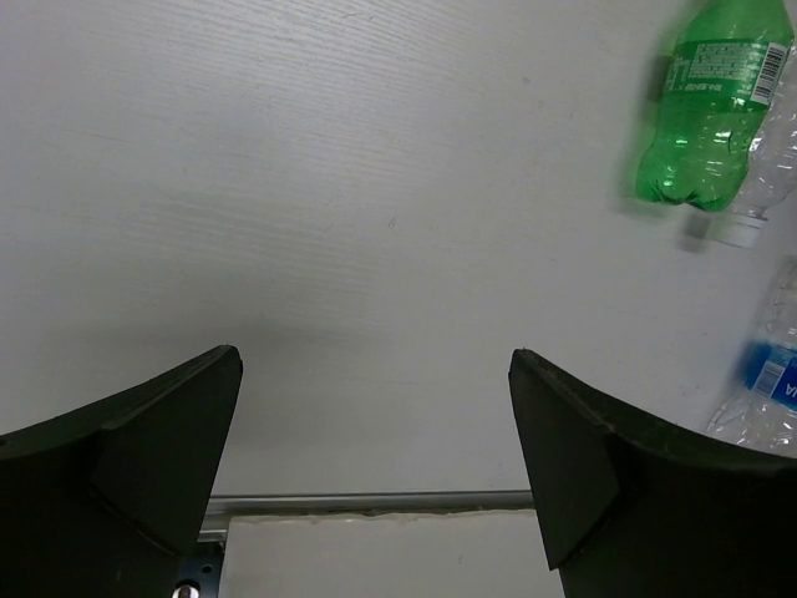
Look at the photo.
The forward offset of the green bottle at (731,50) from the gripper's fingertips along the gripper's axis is 21.1 cm.
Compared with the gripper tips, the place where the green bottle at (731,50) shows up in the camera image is higher.
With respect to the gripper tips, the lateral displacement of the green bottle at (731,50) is 20.3 cm to the right.
